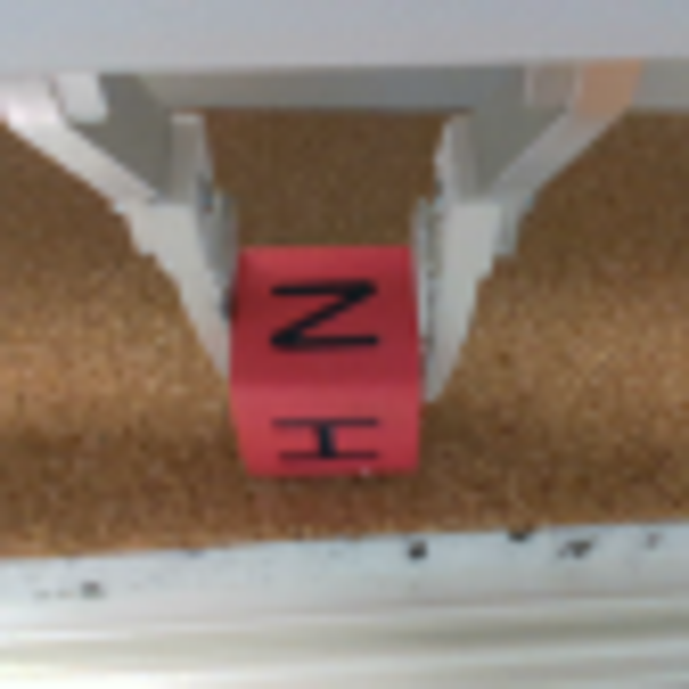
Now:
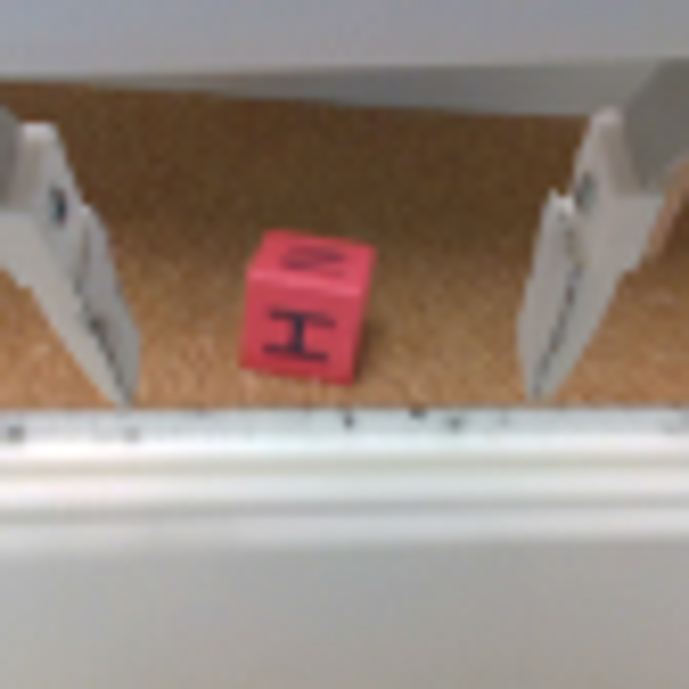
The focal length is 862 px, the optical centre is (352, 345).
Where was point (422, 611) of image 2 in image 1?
out of view
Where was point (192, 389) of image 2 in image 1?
[183, 512]
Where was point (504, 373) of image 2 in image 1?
[645, 461]
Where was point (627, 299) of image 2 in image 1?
out of view
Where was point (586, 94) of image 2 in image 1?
out of view
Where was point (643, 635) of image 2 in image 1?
out of view
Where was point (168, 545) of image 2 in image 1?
out of view
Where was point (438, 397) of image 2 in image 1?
[551, 508]
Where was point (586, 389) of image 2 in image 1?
out of view
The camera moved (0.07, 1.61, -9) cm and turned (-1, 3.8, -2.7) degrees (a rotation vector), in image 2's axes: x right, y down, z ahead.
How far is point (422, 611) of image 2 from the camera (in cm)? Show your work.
Match in image 1: out of view, so can't triangulate
Depth ≈ 25.2 cm
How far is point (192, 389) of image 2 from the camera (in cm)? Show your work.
Match in image 1: (183, 512)
Lens distortion: small
Corrected for the turn = (183, 512) rotated by (1, -3.8, 2.7) degrees = (116, 489)
Parallax in y = 489 - 389 = 100 px
Pixels from centre = 489 - 345 = 144 px
Depth = (focal length × move down - pixels from centre × move ahead) / parallax = (862 × 1.61 - 144 × (-9)) / 100 = (1387.82 - (-1296)) / 100 = 2683.82 / 100 = 26.8 cm
